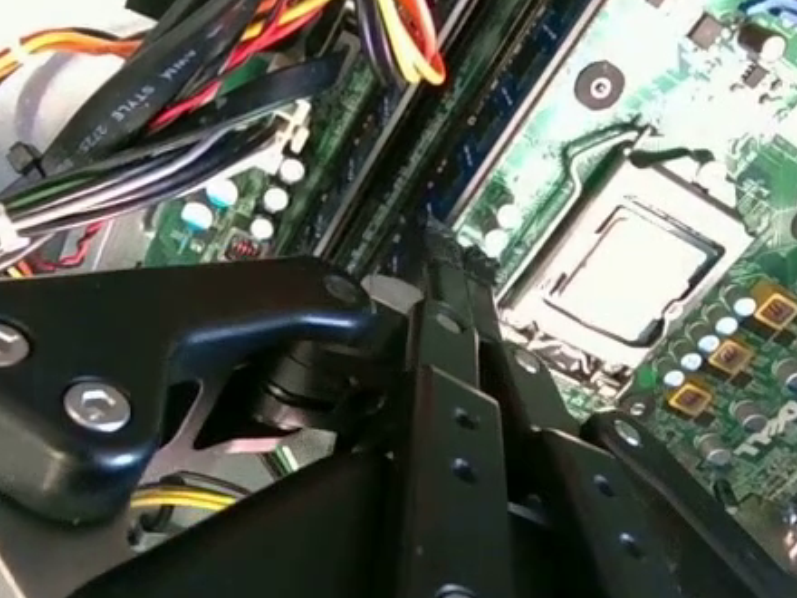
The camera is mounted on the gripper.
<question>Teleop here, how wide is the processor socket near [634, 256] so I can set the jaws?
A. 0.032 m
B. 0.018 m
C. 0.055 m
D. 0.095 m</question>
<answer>C.</answer>
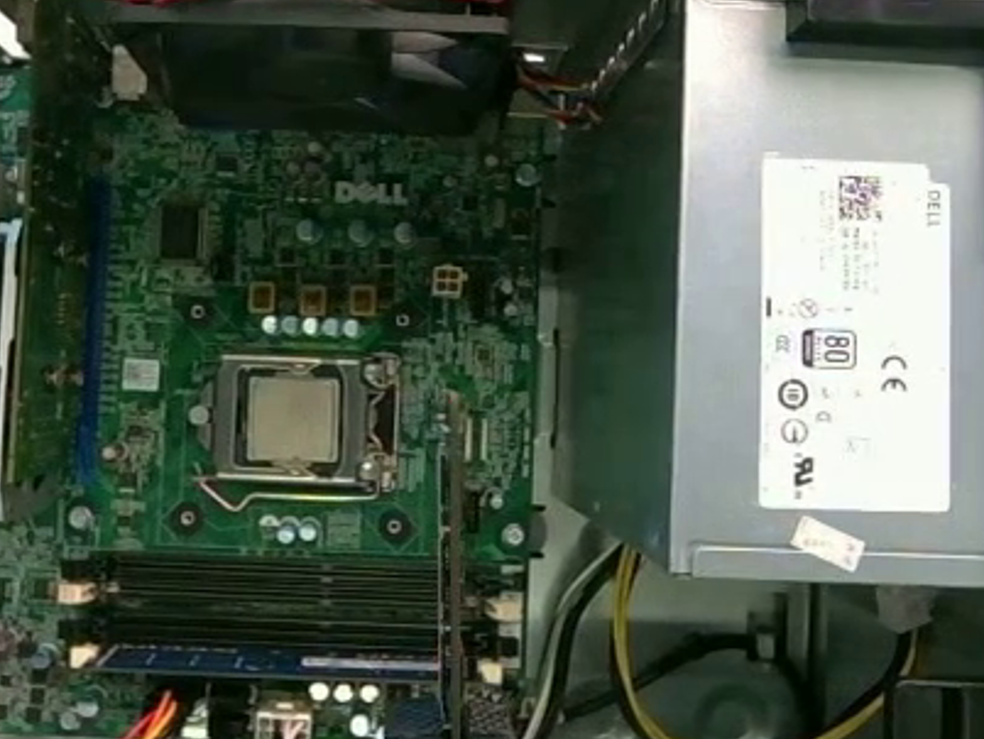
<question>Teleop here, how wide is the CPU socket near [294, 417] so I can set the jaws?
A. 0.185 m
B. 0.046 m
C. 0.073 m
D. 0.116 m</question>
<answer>B.</answer>
